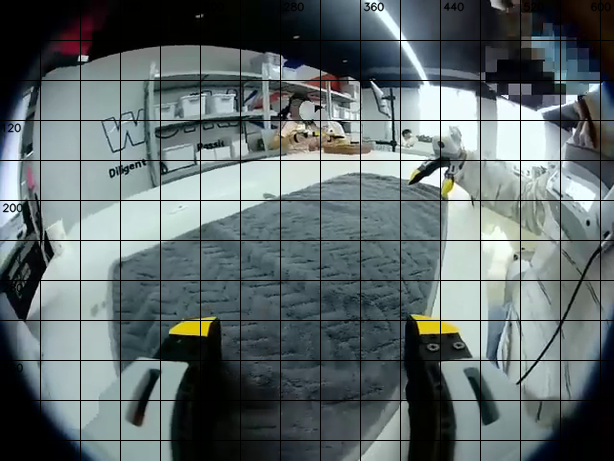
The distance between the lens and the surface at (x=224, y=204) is 42.4 centimeters.
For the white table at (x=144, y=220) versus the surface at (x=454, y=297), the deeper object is the white table at (x=144, y=220).
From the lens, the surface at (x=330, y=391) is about 9.2 centimeters away.
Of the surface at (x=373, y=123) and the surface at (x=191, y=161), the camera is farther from the surface at (x=373, y=123).
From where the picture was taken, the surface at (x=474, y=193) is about 41.9 centimeters away.
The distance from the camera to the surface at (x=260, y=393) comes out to 9.0 centimeters.
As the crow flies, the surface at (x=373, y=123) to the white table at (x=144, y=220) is 597.4 centimeters.
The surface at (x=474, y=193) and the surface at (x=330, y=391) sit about 58.1 centimeters from each other.
